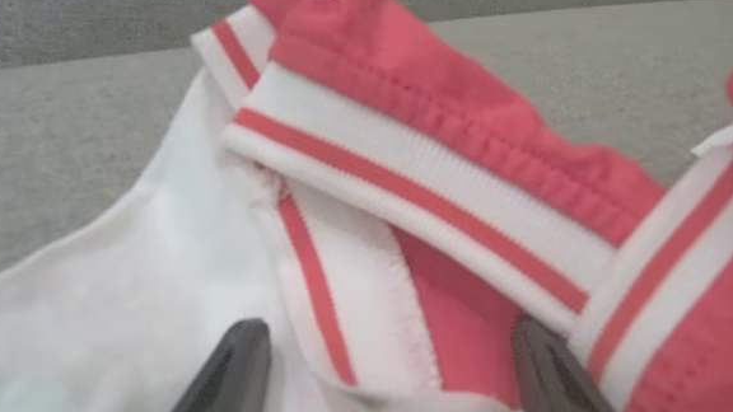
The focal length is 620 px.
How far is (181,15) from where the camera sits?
306mm

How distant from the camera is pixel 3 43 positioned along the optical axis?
0.283m

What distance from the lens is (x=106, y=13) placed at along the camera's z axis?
0.960 ft

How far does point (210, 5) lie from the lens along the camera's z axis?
1.020 feet

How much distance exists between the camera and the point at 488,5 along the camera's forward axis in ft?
1.258

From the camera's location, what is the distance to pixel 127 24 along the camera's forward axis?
11.69 inches
